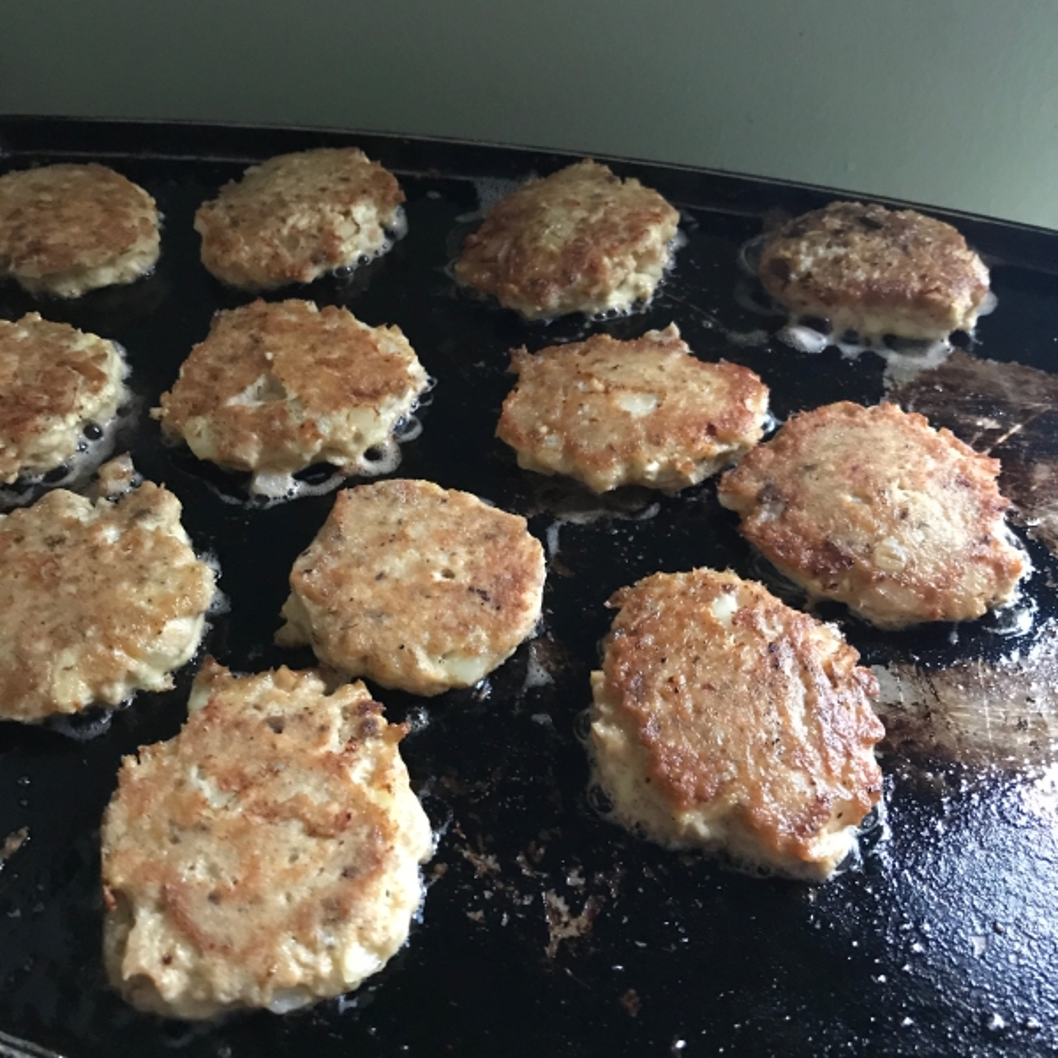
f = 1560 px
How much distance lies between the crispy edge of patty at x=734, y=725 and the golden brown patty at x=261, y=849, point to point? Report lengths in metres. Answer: ~0.104 m.
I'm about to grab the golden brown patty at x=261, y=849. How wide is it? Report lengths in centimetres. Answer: ~7.8 cm.
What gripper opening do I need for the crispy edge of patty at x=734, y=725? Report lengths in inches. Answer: ~2.9 in.
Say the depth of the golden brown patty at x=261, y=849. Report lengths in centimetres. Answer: ~31.8 cm.
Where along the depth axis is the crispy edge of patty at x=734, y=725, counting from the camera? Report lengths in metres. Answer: ~0.341 m.
